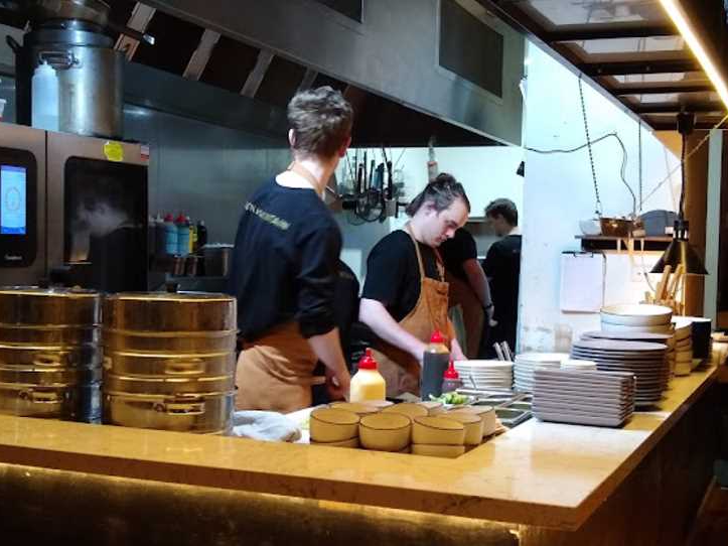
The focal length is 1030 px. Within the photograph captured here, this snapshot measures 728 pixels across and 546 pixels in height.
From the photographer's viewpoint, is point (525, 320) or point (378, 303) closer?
point (378, 303)

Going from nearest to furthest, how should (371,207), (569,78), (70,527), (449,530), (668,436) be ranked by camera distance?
1. (449,530)
2. (70,527)
3. (668,436)
4. (569,78)
5. (371,207)

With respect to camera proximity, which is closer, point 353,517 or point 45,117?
point 353,517

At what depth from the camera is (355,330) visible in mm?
5484

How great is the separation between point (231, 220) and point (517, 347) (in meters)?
1.87

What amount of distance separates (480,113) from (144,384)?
459 centimetres

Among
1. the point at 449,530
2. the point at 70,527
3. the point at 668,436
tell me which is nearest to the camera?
the point at 449,530

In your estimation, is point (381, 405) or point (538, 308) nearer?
point (381, 405)

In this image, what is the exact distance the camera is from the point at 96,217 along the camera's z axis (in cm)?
407

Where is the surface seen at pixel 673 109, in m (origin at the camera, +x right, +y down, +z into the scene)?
(1.42, -0.75, 4.73)

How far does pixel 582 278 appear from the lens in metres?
5.84

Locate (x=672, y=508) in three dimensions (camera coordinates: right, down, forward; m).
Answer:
(1.26, 0.96, 4.22)

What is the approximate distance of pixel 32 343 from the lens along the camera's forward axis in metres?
2.18

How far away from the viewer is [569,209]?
6.00 metres

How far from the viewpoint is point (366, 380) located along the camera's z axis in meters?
2.52

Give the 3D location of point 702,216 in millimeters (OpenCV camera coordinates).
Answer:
(2188, -368, 6663)

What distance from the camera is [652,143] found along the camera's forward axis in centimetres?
580

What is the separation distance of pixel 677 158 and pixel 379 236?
302cm

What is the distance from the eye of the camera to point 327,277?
9.61 ft

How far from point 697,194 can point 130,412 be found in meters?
5.12

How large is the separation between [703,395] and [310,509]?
3.66 meters

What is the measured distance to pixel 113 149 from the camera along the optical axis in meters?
4.07

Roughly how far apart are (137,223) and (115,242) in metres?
0.16
